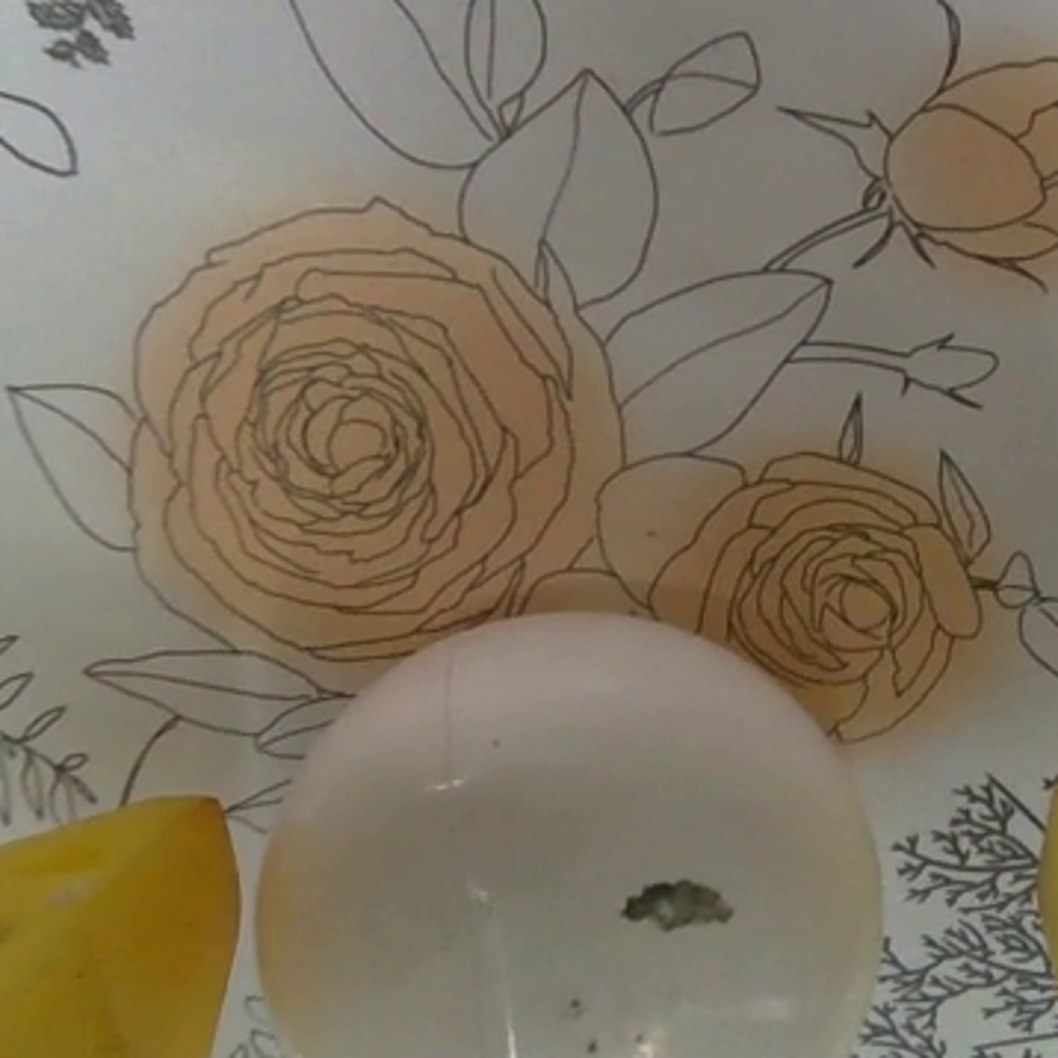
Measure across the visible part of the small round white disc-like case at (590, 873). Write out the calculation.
Physical size ≈ 4.7 cm
Edges: (264, 873), (879, 873)
Size in the image = 879 − 264 = 615 px
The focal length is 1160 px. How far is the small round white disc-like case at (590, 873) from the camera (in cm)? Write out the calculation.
Distance from the camera = focal length × physical size / size in the image = 1160 × 4.7 / 615 = 8.9 cm
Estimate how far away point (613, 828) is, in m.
0.081
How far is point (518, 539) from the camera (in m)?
0.098
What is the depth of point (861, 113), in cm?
9.2
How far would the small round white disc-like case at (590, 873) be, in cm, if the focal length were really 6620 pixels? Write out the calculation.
Distance from the camera = focal length × physical size / size in the image = 6620 × 4.7 / 615 = 50.6 cm
